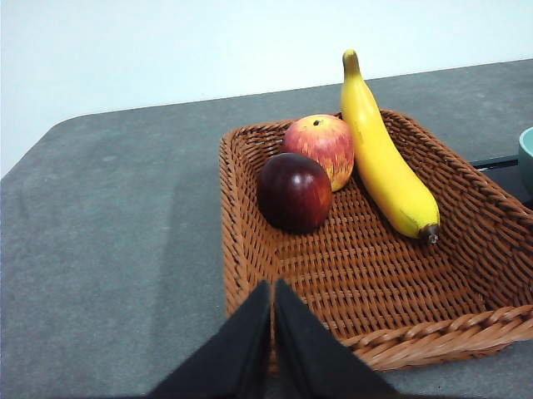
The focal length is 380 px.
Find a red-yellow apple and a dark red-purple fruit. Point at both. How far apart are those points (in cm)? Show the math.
Red-yellow apple: pixel (321, 137), depth ≈ 33.8 cm
Dark red-purple fruit: pixel (295, 197), depth ≈ 29.7 cm
Gap in the image plane ≈ 6.0 cm
Depth gap = 33.8 - 29.7 = 4.1 cm
Straight-line distance = √(gap in the image plane² + depth gap²) = √(6.0² + 4.1²) = 7.3 cm
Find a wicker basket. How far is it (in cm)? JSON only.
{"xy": [405, 301], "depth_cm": 25.6}
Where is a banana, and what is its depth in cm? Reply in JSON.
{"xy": [402, 197], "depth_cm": 29.7}
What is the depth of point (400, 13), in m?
0.675
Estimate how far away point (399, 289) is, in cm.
26.5
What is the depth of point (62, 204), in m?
0.413
